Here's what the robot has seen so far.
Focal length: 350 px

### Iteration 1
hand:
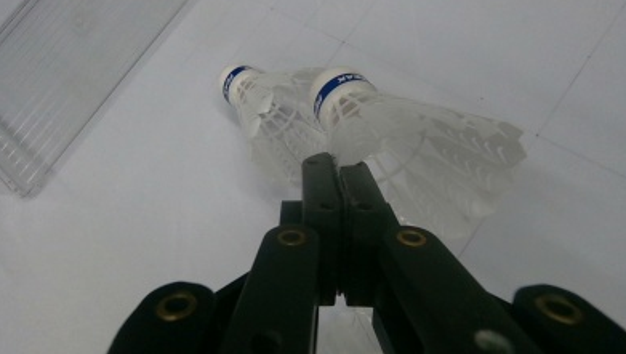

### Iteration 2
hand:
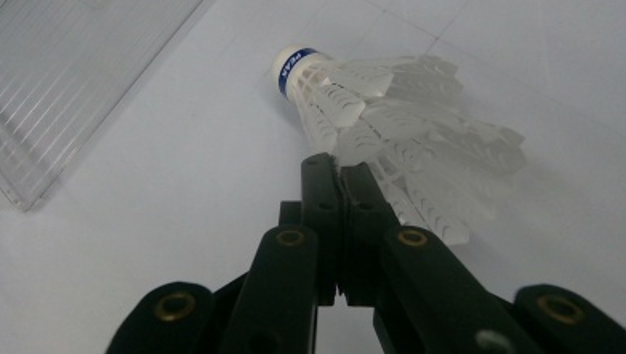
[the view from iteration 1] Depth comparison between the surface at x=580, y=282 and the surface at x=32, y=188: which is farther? the surface at x=32, y=188
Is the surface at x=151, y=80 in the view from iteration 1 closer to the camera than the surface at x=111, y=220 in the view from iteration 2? no
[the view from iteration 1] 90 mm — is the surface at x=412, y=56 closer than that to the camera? no
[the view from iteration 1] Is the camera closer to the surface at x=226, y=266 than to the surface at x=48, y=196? yes
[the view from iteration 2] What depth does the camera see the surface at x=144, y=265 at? roughly 173 mm
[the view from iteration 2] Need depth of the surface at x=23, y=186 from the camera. roughly 201 mm
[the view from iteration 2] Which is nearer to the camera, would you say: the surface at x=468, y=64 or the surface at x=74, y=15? the surface at x=468, y=64
